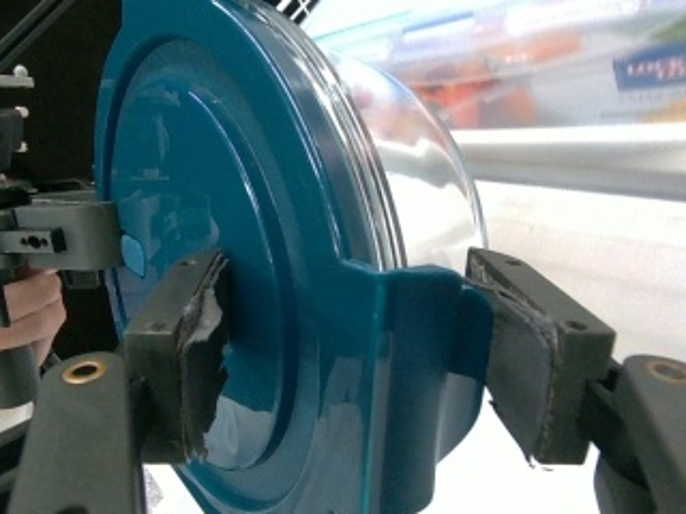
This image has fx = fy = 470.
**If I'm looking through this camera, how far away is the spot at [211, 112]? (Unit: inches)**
About 3.5 in.

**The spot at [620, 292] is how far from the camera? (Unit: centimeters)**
I'd estimate 33.8 cm.

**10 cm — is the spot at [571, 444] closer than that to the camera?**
yes

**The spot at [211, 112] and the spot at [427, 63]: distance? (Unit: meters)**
It comes to 0.135 m.

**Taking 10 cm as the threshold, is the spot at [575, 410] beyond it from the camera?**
no

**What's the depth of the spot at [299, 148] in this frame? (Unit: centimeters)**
About 7.1 cm from the camera.

